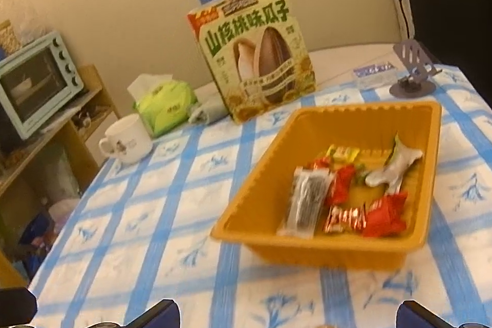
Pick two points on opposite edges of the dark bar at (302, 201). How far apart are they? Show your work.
True span ≈ 3.9 cm
Edges: (291, 198), (323, 207)
Span in the image = sqrt((323 - 291)^2 + (207 - 198)^2) = 33 px
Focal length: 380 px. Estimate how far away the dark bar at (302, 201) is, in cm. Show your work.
Distance from the camera = focal length * true span / span in the image = 380 * 3.9 / 33 = 44.9 cm
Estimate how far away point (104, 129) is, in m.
1.430
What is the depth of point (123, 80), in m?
1.441
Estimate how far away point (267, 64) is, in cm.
69.7
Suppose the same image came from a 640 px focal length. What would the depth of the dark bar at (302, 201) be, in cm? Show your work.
Distance from the camera = focal length * true span / span in the image = 640 * 3.9 / 33 = 75.6 cm
